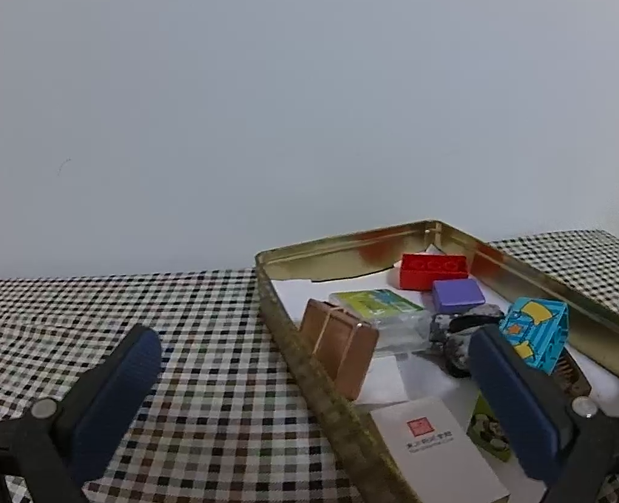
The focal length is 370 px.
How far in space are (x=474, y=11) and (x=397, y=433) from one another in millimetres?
380

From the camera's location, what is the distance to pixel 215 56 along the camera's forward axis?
31.3 cm

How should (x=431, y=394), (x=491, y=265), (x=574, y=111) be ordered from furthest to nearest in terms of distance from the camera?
(x=574, y=111), (x=491, y=265), (x=431, y=394)

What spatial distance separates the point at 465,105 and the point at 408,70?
0.074 meters

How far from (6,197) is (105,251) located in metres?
0.162

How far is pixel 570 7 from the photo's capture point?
0.288 m

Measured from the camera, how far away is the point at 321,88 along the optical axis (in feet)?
1.094

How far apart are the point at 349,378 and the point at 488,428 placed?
78 mm

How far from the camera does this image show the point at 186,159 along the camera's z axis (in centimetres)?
35.4

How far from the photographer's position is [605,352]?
181 millimetres

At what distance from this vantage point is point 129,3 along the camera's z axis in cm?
27.9

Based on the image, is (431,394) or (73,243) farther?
(73,243)

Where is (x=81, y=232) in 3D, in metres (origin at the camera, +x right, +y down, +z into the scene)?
(-0.264, -0.017, 0.376)

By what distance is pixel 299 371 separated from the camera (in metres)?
0.217

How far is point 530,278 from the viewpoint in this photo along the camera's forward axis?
248 mm

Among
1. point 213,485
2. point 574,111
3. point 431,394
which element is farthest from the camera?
point 574,111

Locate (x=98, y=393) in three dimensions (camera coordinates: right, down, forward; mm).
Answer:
(-48, 34, 72)

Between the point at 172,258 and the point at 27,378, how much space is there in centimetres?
21.1

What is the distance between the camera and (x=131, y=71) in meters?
0.311

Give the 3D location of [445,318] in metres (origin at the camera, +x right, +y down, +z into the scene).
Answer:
(0.086, 0.044, 0.227)

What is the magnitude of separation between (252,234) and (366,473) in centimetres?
28.5

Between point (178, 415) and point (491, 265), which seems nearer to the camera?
point (178, 415)

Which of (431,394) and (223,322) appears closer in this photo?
(431,394)
